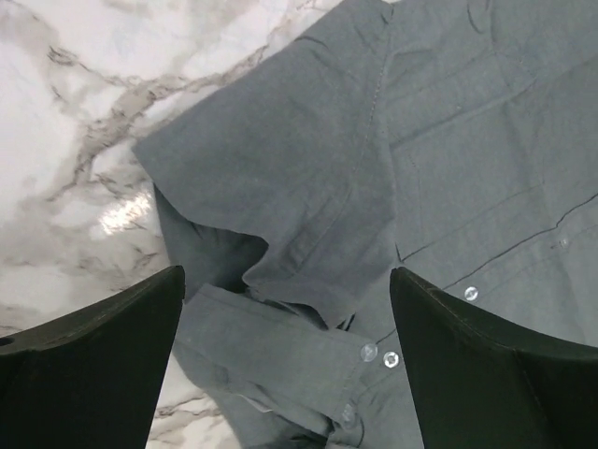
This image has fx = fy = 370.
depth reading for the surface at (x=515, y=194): 28.6 cm
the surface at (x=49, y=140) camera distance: 20.6 cm
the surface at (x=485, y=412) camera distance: 7.3 cm
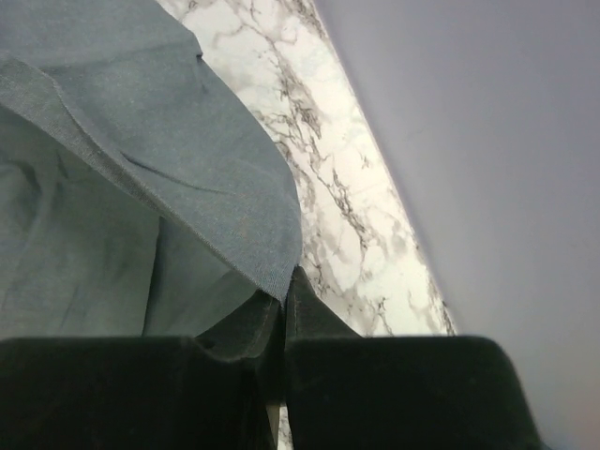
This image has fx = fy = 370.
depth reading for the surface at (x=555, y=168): 31.1 cm
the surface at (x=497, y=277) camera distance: 40.2 cm
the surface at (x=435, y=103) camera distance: 38.8 cm
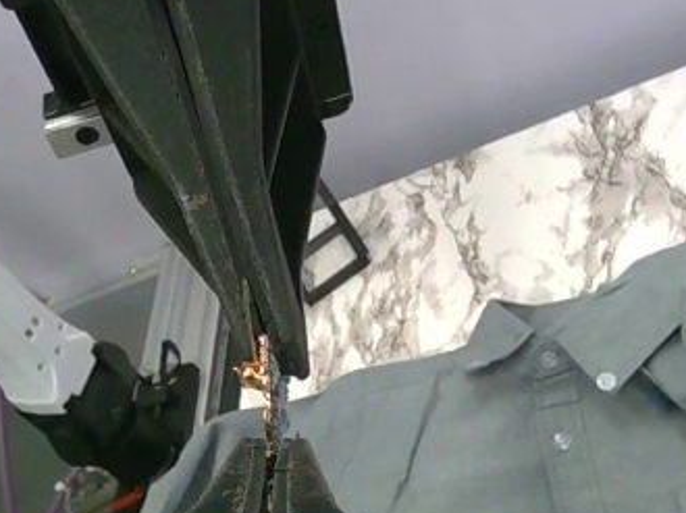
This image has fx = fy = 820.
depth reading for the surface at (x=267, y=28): 18.2 cm
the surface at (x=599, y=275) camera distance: 61.2 cm
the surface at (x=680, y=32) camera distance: 72.5 cm
